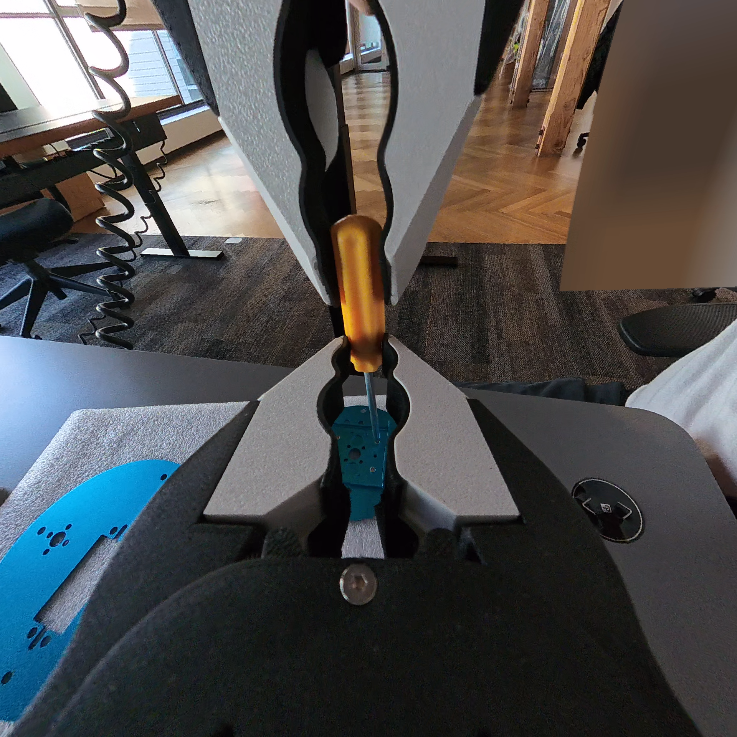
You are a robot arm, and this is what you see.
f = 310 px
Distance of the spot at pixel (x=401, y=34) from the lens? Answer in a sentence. The distance from the camera to the spot at pixel (x=401, y=34) is 0.2 ft.
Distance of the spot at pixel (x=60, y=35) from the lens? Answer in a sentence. The distance from the camera to the spot at pixel (x=60, y=35) is 9.2 ft.
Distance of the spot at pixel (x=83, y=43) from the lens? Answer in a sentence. The distance from the camera to the spot at pixel (x=83, y=43) is 9.7 ft.
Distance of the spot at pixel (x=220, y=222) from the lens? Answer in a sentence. The distance from the camera to the spot at pixel (x=220, y=222) is 7.7 ft.
